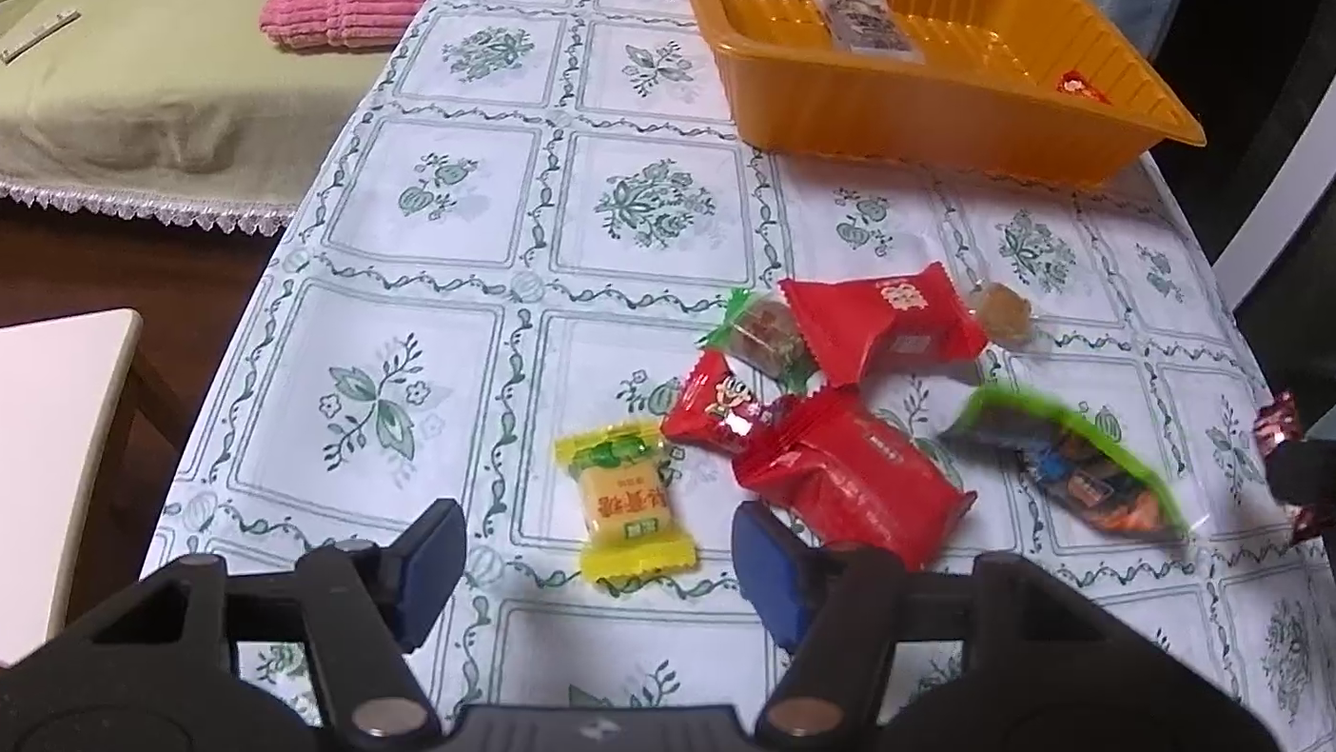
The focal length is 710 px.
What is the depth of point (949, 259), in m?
0.266
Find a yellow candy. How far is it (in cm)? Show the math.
Location: (627, 501)
Edges: (598, 429), (645, 582)
Size in the image = sqrt((645 - 598)^2 + (582 - 429)^2) = 160 px
Actual size ≈ 4.7 cm
Depth = focal length * actual size / size in the image = 710 * 4.7 / 160 = 20.9 cm
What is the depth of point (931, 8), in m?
0.396
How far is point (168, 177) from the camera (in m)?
1.128
